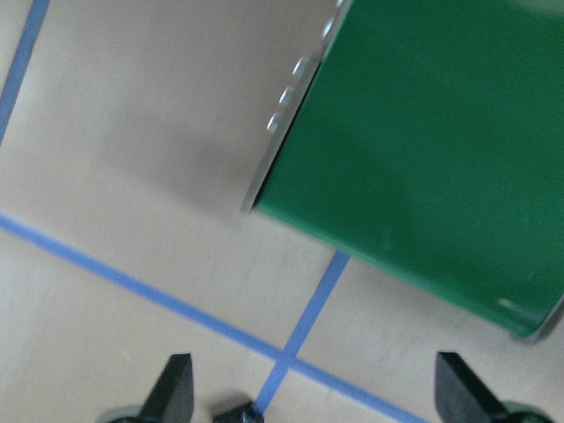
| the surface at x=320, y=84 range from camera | 20.6 cm. |
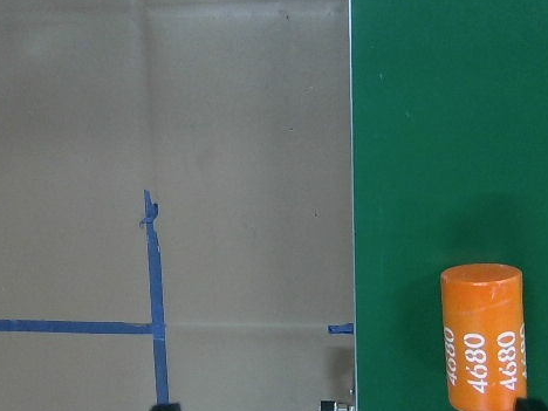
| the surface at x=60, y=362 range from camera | 46.3 cm. |
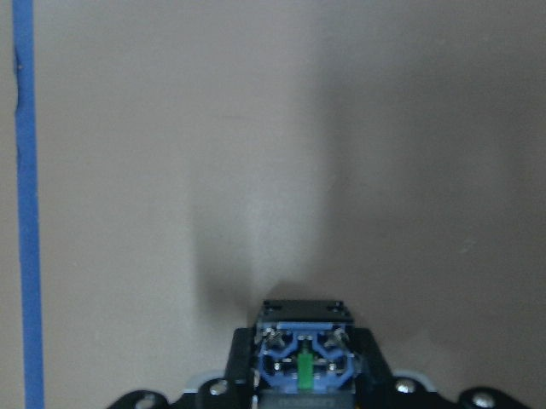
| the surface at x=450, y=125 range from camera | 15.5 cm. |
